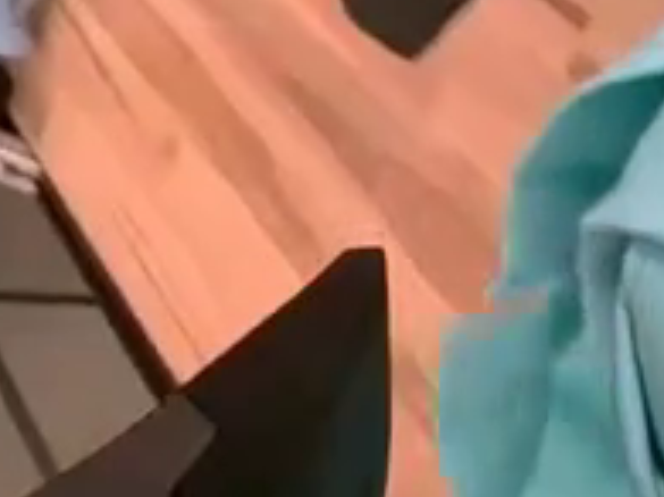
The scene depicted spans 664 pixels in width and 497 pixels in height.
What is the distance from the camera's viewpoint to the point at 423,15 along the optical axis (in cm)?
18.5

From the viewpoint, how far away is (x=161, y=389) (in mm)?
521

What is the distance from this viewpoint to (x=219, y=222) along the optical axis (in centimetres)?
47.8

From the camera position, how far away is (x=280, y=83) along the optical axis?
440 millimetres

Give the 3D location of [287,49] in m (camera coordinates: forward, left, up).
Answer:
(0.435, 0.017, 0.079)

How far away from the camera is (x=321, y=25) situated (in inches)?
16.47

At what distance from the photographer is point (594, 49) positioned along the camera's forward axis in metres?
0.32

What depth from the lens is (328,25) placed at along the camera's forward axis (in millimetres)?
415

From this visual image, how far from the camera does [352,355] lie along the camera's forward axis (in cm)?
7.9

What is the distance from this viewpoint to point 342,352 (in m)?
0.08

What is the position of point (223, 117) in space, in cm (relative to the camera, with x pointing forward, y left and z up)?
(47.4, 4.5, 5.7)
